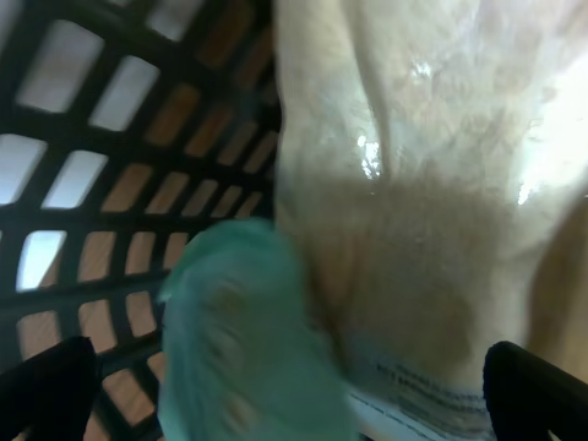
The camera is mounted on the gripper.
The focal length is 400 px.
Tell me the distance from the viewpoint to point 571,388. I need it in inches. ~2.7in
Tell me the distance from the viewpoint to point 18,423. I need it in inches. ~2.8in
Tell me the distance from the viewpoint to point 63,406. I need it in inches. ~3.3in
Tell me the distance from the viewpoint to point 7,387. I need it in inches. ~2.7in
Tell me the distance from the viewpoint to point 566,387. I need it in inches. ~2.8in
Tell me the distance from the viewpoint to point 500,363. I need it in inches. ~3.5in
